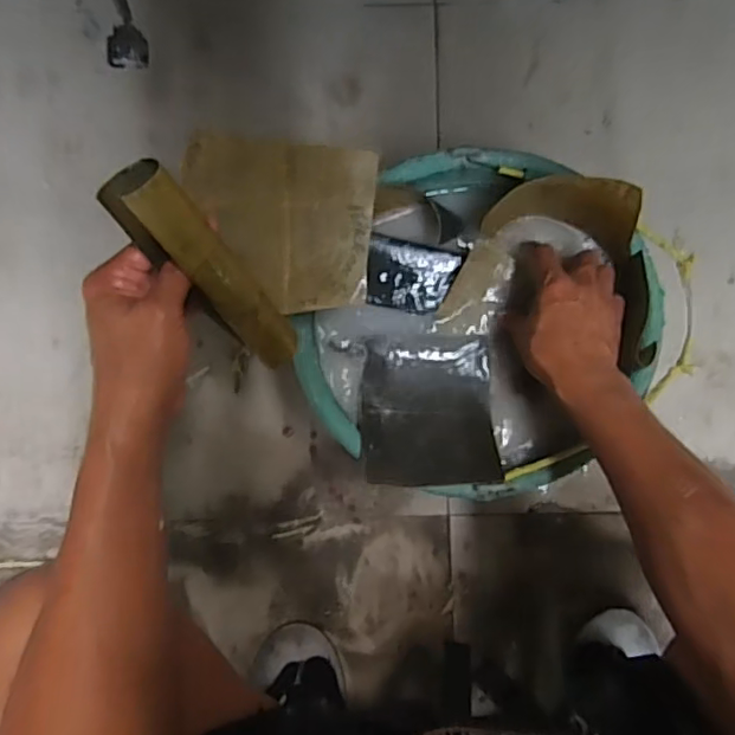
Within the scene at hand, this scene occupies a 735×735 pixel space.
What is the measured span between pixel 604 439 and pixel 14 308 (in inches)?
26.75

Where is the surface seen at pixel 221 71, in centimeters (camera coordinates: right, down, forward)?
(-17.2, -34.9, 80.3)

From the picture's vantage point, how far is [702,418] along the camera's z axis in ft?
2.470

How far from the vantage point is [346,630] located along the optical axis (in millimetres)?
747

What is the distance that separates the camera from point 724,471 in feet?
2.458

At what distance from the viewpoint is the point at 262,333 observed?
0.416 meters

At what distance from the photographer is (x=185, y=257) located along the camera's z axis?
1.232 ft

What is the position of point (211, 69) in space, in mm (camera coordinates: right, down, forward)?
(-184, -352, 804)

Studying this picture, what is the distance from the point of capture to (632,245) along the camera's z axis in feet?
1.849

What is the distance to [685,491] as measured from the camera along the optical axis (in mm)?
410

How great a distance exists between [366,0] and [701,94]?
0.409 metres

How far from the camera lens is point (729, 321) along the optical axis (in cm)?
77.0

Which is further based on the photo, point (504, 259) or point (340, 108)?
point (340, 108)

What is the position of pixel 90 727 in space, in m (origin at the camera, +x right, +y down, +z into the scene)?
(-0.143, 0.185, 0.349)

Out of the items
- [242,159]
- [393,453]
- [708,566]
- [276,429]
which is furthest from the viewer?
[276,429]

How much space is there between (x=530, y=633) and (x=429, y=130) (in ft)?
1.927

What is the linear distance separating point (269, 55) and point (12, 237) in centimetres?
37.0

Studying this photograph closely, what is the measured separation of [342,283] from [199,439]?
0.349 metres

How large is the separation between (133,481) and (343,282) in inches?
8.11

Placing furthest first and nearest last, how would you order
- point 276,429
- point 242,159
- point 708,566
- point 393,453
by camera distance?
point 276,429 > point 393,453 > point 242,159 > point 708,566

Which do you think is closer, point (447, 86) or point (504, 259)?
point (504, 259)

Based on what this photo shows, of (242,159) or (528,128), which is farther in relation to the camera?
(528,128)

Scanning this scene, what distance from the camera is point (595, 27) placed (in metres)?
0.799
